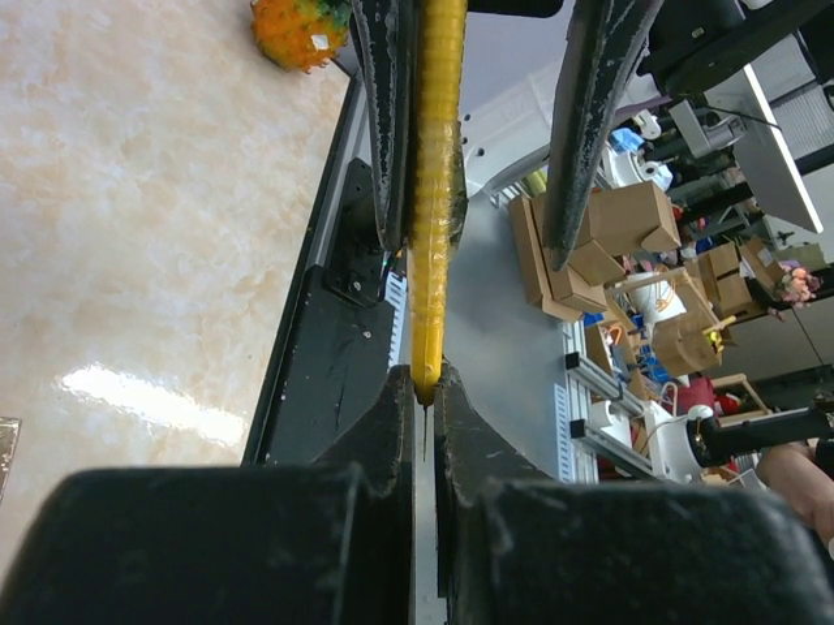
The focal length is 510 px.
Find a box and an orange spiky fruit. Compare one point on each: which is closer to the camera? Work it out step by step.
Box: at (627, 220), depth ≈ 79.1 cm
Orange spiky fruit: at (300, 33), depth ≈ 54.5 cm
Comparison: 54.5 < 79.1
Closer: orange spiky fruit
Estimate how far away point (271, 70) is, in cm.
58.6
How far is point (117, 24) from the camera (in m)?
0.455
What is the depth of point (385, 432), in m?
0.093
